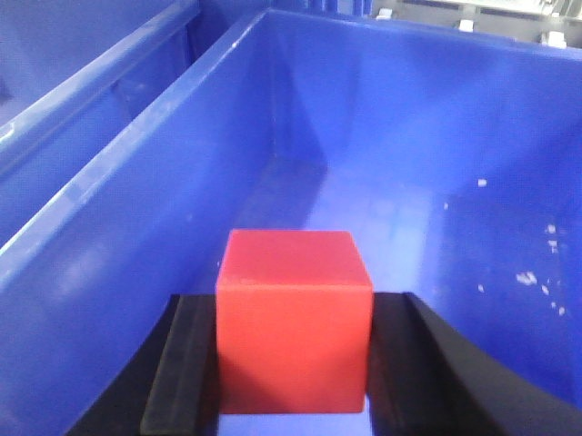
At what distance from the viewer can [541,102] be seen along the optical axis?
1.327 ft

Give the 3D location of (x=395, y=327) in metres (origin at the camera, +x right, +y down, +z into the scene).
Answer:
(0.024, 0.029, 0.105)

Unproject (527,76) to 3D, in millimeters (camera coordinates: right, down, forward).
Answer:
(206, -110, 395)

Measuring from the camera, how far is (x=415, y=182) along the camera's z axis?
1.631 feet

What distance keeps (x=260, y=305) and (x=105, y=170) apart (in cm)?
19.0

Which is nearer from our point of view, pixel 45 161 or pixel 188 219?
pixel 45 161

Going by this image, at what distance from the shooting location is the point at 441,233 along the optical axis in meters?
0.451

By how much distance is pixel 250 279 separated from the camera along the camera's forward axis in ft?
0.328

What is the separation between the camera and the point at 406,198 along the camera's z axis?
48.7 centimetres

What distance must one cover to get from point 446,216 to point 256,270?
15.78 inches

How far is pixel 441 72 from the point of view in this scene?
0.415 metres

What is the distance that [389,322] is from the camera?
0.108 metres

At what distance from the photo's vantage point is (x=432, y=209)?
0.476m

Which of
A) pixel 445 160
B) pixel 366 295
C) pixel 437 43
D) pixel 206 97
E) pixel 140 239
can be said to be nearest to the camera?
pixel 366 295

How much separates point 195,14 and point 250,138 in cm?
13.5

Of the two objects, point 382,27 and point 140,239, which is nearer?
point 140,239

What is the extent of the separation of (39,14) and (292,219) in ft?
1.187

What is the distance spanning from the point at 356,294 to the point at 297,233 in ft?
0.109

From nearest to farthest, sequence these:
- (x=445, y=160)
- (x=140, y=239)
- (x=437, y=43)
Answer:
(x=140, y=239) → (x=437, y=43) → (x=445, y=160)

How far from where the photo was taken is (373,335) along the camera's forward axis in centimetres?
12.0

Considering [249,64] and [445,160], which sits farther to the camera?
[445,160]

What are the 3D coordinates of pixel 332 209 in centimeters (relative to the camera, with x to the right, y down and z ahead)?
(4.4, 0.6, 47.4)

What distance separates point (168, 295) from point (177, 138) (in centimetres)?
12.4
